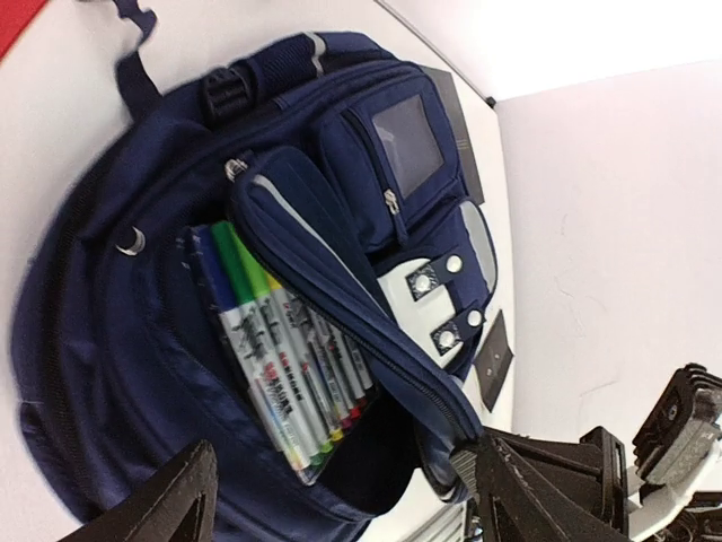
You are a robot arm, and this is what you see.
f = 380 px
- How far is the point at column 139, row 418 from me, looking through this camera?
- 14.7 centimeters
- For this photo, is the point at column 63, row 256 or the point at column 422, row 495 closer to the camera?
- the point at column 63, row 256
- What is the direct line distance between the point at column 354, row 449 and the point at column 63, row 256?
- 19.4 centimeters
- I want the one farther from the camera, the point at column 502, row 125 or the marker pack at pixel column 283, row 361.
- the point at column 502, row 125
